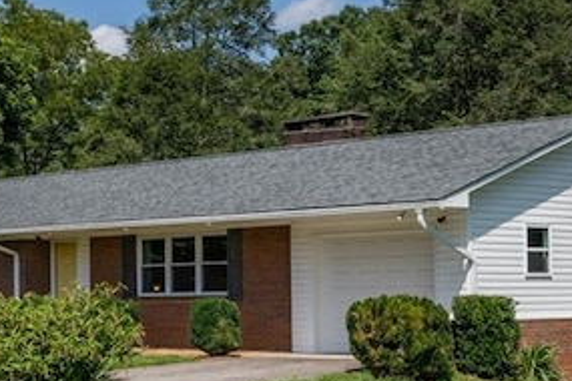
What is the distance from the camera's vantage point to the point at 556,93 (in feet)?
136

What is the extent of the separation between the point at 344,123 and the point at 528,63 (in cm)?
1413

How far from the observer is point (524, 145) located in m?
21.8

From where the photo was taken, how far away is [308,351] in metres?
22.2

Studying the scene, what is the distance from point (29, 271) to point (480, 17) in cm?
2107

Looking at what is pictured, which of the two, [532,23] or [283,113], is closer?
[532,23]

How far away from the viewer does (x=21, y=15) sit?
2125 inches

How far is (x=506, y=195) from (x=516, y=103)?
20.2 metres

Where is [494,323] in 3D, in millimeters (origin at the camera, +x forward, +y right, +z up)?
(19095, 3244, -2094)

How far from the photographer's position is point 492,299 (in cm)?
1934

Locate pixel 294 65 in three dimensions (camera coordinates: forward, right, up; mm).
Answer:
(54222, 321, 5576)

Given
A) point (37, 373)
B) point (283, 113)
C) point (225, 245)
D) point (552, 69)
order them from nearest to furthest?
point (37, 373), point (225, 245), point (552, 69), point (283, 113)

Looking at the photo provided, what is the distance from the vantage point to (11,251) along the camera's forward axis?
26274 mm

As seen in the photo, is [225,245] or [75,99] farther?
[75,99]

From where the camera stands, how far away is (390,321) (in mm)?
18031

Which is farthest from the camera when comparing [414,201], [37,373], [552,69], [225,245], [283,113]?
[283,113]

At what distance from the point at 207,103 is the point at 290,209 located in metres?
29.5

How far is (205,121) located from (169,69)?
2.62 m

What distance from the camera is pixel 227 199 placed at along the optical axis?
23.4m

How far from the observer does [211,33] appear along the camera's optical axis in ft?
175

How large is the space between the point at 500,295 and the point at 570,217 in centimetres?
294

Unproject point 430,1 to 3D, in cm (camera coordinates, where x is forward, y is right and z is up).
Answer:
(4283, 496, 655)

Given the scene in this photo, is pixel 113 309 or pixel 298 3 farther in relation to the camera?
pixel 298 3
